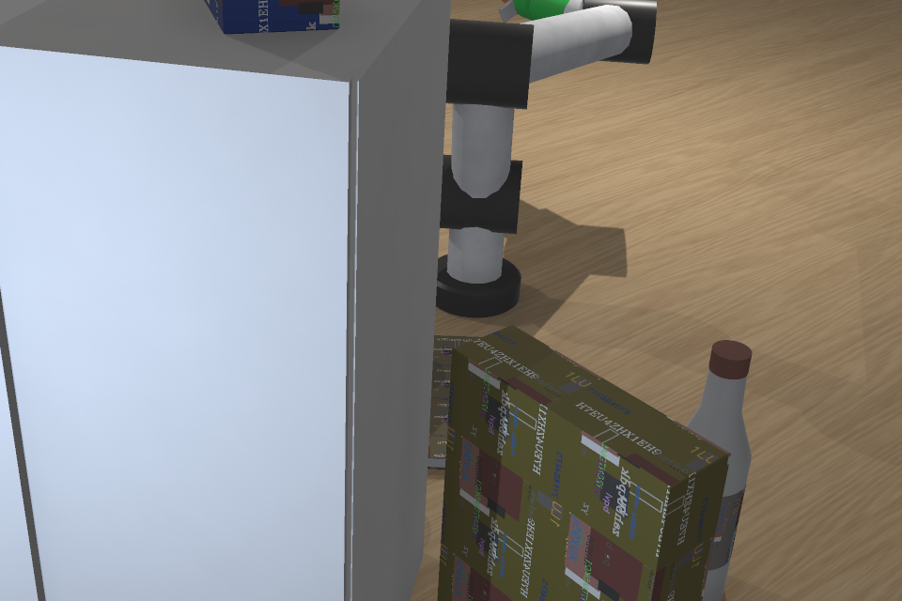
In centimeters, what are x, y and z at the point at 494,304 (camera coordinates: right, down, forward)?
(5.1, 0.5, 140.2)

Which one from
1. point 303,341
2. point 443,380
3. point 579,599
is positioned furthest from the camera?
point 443,380

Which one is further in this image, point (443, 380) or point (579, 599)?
point (443, 380)

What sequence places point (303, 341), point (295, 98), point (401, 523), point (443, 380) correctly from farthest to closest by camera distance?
point (443, 380), point (401, 523), point (303, 341), point (295, 98)

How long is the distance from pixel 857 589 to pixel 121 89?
0.758m

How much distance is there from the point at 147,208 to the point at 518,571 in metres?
0.383

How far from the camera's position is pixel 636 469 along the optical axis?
71.4 centimetres

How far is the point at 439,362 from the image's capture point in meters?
1.290

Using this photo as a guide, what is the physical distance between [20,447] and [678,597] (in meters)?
0.412

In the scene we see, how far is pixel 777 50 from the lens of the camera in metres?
2.455

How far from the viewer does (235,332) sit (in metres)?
0.635

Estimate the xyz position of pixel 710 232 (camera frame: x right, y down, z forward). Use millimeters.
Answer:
(357, -94, 1653)

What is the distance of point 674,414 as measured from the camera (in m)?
1.249

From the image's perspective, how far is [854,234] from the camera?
167.2 cm

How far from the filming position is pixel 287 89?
1.858 ft

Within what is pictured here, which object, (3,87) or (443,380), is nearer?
(3,87)

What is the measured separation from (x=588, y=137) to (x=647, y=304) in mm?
565

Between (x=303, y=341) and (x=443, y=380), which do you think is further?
(x=443, y=380)

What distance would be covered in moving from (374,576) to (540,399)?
161mm

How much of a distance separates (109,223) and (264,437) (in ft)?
0.473

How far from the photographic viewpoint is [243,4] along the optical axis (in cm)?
61.3

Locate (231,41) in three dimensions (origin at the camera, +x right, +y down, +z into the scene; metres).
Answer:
(-0.111, -0.131, 0.608)

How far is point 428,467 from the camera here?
1.146 m
